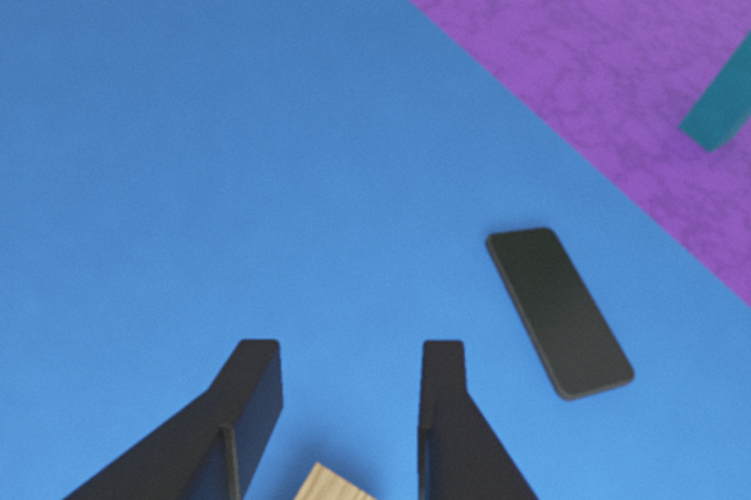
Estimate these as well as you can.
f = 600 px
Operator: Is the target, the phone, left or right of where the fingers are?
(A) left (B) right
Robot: (B) right
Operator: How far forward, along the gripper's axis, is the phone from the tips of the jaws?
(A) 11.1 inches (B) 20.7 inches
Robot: (A) 11.1 inches
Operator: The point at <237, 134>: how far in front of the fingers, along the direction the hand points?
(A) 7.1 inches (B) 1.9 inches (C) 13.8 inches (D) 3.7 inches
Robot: (C) 13.8 inches
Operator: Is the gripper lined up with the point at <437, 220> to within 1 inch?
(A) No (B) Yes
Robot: (A) No
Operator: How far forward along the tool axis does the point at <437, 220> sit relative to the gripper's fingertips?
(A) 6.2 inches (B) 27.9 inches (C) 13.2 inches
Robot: (C) 13.2 inches
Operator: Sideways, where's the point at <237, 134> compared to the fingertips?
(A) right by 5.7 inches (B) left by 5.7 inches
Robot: (B) left by 5.7 inches
